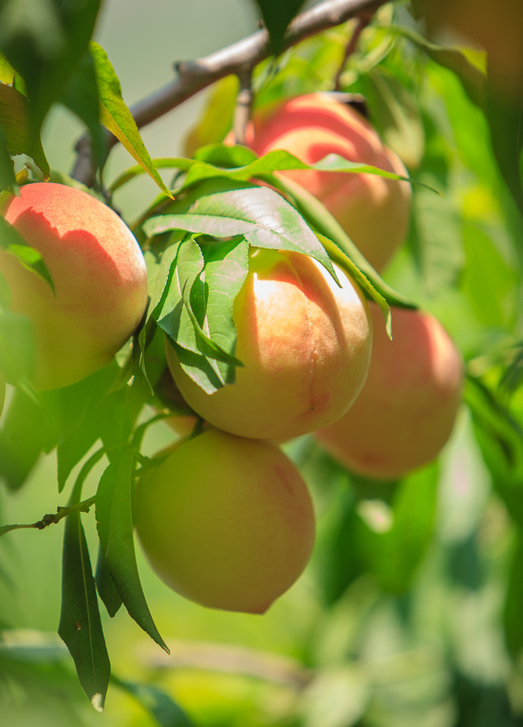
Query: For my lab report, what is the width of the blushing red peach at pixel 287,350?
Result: About 6.9 centimetres.
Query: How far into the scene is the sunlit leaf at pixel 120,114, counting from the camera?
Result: About 36.4 centimetres.
